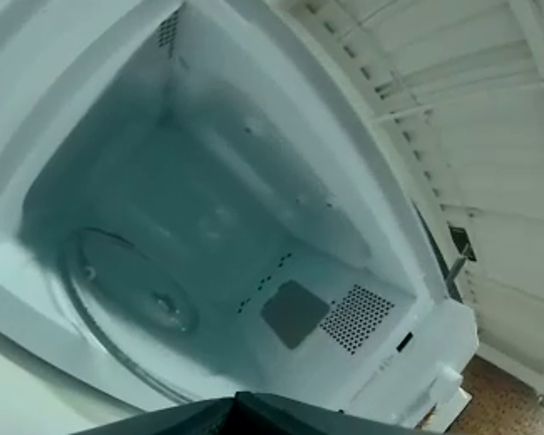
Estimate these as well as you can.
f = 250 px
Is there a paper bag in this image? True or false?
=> false
